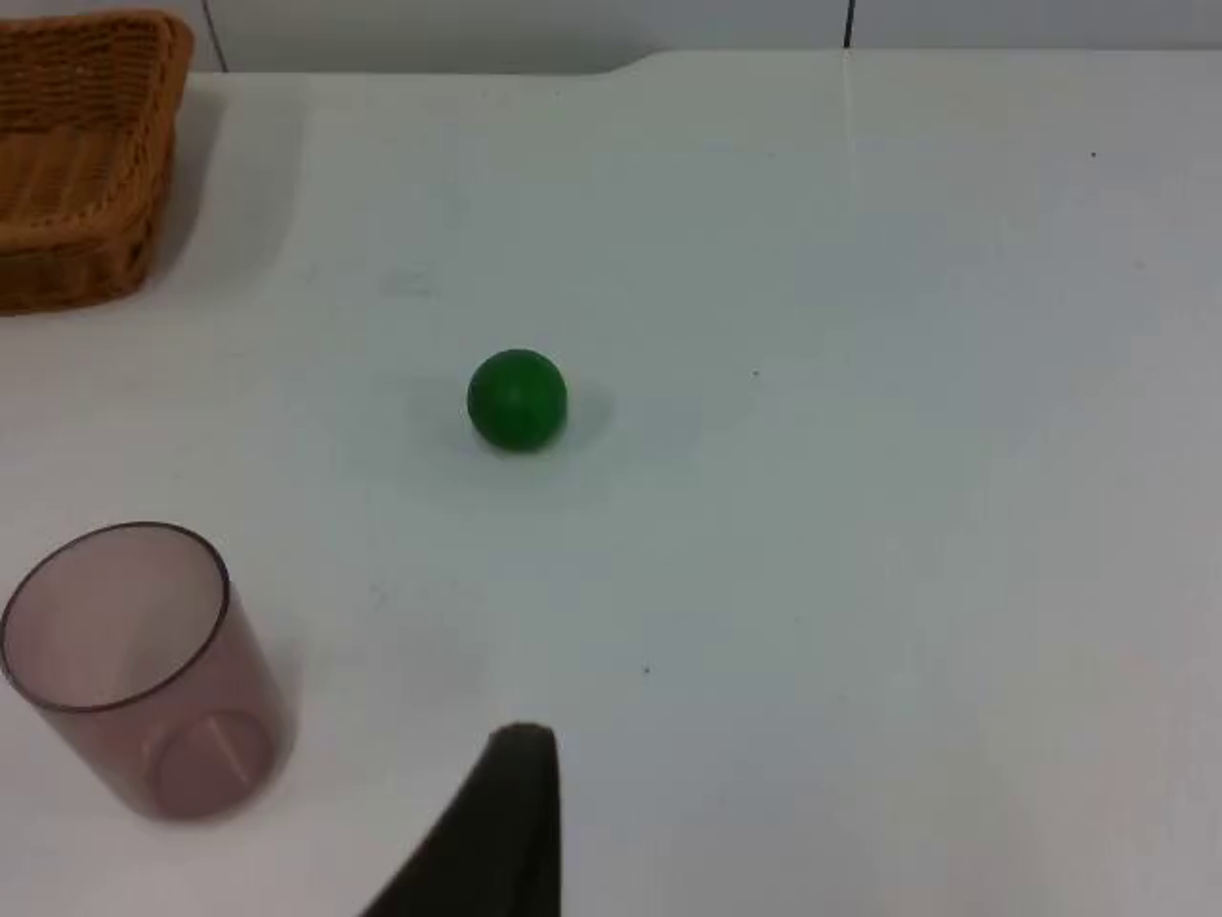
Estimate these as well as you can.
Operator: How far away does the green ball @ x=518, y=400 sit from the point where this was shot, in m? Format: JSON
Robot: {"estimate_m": 0.506}
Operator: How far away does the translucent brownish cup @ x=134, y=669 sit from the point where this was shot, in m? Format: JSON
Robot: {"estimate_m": 0.413}
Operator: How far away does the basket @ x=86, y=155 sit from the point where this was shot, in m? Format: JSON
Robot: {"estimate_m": 0.678}
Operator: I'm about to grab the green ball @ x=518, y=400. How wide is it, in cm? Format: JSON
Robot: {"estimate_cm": 4.5}
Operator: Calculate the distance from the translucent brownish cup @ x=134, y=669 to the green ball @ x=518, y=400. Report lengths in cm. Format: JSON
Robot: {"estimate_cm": 18.8}
